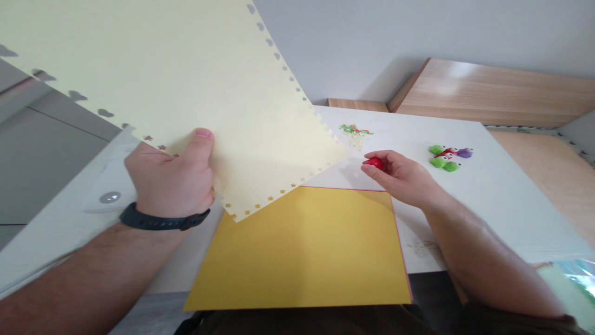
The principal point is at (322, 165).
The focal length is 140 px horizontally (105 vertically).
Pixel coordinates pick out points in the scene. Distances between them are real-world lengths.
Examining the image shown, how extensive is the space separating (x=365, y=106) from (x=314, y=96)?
0.336 meters

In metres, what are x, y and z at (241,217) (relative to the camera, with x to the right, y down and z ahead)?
(-0.101, 0.085, 0.180)

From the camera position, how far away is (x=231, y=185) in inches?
7.26

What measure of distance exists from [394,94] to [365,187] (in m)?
0.945

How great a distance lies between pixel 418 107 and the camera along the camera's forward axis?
864mm

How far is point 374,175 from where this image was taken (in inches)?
9.11

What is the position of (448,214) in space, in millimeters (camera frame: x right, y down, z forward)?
(165, 85, 188)

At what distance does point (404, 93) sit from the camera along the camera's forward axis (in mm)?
800

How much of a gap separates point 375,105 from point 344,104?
219 mm

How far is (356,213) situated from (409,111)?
0.944 meters

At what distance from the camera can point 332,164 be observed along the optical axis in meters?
0.240

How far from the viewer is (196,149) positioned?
0.529 ft

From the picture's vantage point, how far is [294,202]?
0.867 ft

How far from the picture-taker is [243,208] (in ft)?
0.595

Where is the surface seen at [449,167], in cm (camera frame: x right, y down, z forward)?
(31.4, 0.6, 35.6)

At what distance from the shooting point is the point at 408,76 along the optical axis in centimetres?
79.5
